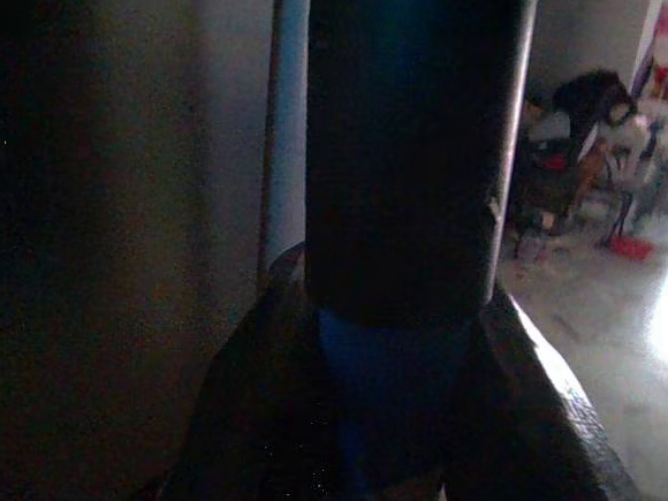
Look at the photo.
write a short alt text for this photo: a dark cylindrical object fills the middle of a dim view, with a cluttered floor area in the background on the right.
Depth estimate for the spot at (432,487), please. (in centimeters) Roughly 7 centimetres.
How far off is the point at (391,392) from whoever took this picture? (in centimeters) Its depth is about 6 centimetres.
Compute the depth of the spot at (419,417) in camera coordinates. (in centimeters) It's 7 centimetres away.
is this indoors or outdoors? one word indoors
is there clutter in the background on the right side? yes, a jumble of stuff
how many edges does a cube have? 12 edges
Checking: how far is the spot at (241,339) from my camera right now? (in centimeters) Maybe 6 centimetres.
